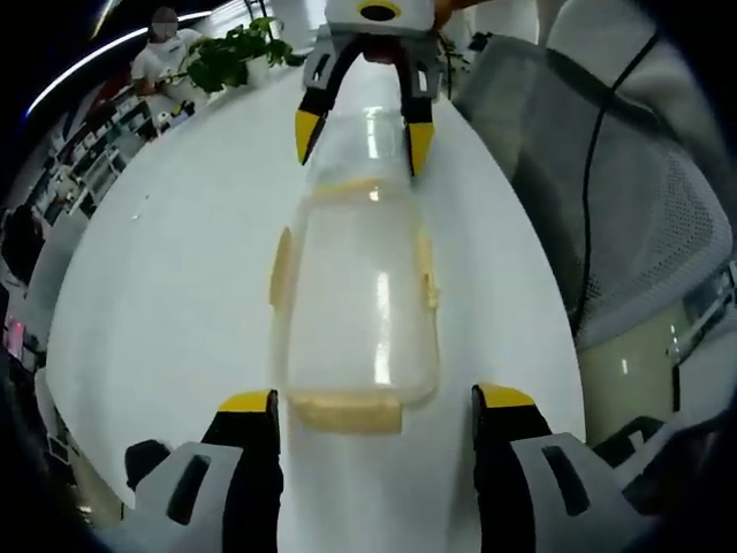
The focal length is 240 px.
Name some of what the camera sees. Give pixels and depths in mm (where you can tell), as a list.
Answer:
- clear plastic container [357, 305]
- end latch [346, 413]: 131 mm
- grey mesh chair [599, 196]
- white table [173, 265]: 208 mm
- potted plant [236, 52]

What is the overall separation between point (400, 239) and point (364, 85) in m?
0.444

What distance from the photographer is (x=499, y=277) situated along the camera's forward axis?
6.77 inches

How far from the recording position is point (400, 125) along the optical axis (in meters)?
0.295

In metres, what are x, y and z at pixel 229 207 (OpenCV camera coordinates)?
(-0.168, -0.081, 0.240)

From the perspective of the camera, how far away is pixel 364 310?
6.60 inches

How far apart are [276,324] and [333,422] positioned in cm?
8.0

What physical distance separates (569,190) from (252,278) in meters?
0.322

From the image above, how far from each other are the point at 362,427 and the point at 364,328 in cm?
6.6

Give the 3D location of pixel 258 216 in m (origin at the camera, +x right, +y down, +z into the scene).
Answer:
(-0.119, -0.063, 0.225)

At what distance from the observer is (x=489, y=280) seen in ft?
0.563

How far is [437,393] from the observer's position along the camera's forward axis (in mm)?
137

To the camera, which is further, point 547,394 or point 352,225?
point 352,225

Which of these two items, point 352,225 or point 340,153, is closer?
point 352,225

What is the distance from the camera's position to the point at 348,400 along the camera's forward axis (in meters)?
0.136

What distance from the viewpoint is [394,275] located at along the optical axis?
179mm

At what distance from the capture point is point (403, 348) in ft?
0.501

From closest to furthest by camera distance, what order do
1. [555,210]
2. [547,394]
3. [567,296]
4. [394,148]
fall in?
[547,394] < [567,296] < [555,210] < [394,148]
